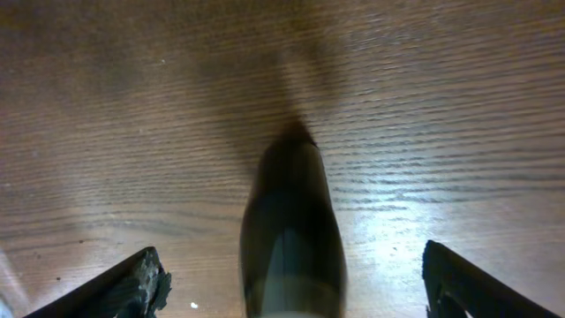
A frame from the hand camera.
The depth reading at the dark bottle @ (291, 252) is 7.6 centimetres.
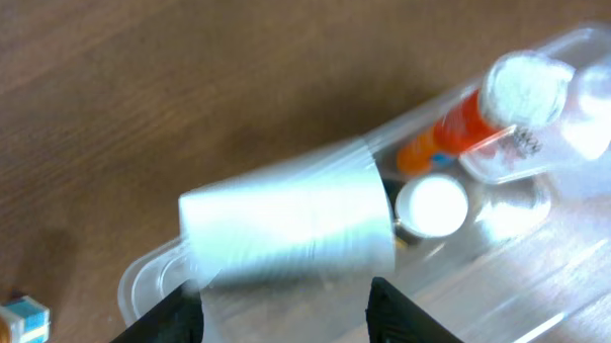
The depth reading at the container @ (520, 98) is 14.2 centimetres.
